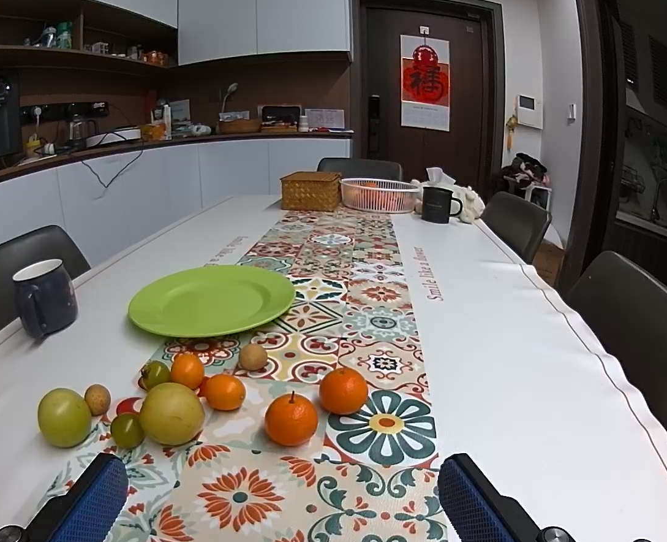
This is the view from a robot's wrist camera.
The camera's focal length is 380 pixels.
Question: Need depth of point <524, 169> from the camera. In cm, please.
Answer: About 207.7cm.

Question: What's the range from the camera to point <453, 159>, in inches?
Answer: About 97.6in.

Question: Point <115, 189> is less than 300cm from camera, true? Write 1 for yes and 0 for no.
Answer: 1

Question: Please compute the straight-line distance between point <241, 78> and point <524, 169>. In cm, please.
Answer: About 184.6cm.

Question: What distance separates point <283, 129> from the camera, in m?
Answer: About 2.151m.

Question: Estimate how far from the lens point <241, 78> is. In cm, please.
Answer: About 222.6cm.

